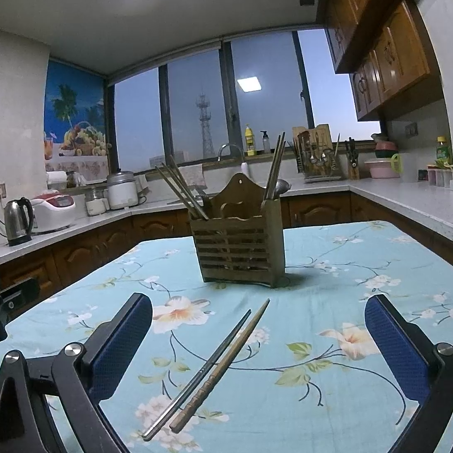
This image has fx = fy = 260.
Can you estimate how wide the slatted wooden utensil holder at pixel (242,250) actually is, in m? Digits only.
0.157
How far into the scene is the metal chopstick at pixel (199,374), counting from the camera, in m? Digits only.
0.217
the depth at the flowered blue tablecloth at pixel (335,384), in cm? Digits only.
18.2
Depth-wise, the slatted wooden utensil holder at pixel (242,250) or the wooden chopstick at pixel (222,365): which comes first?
wooden chopstick
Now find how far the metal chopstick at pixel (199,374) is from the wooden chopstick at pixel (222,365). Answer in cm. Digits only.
2.5
